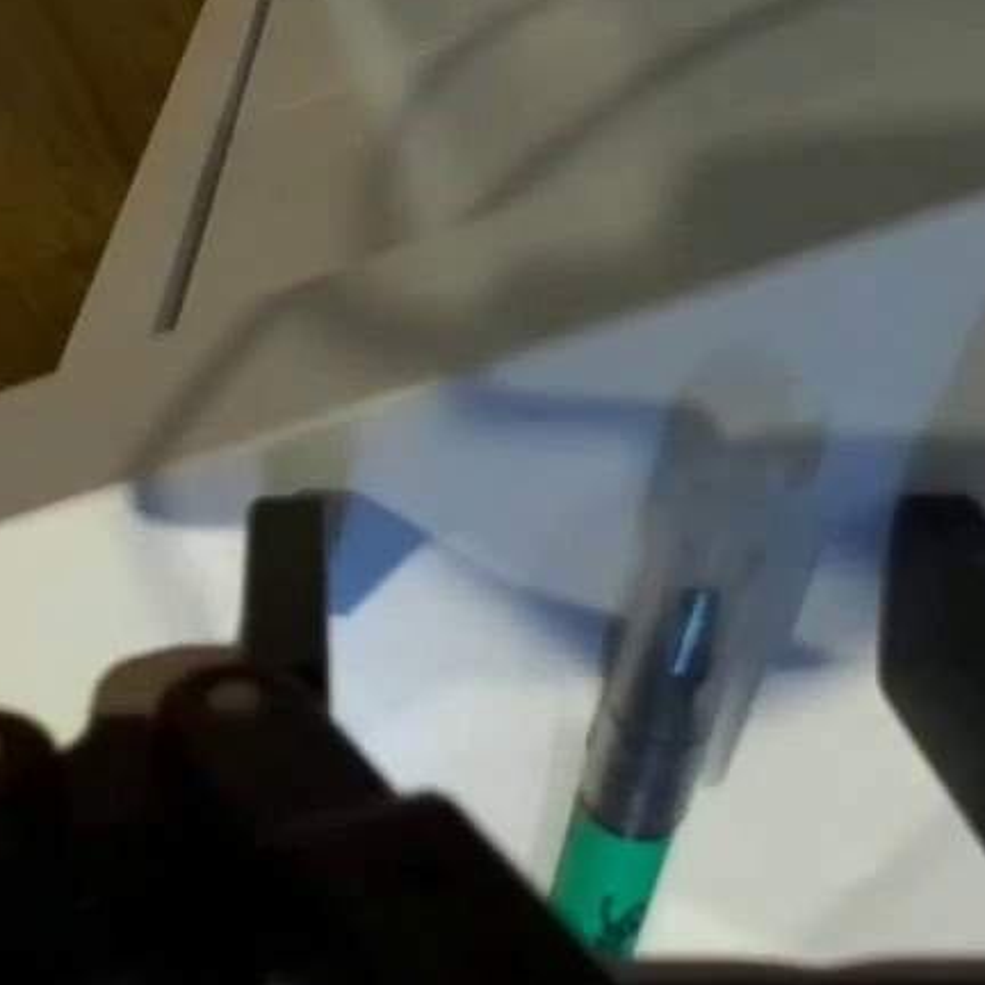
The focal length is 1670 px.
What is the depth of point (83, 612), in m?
0.182
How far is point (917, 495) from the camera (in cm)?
16.4
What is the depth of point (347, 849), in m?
0.098
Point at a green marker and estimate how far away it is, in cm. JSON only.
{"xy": [650, 719], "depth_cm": 17.3}
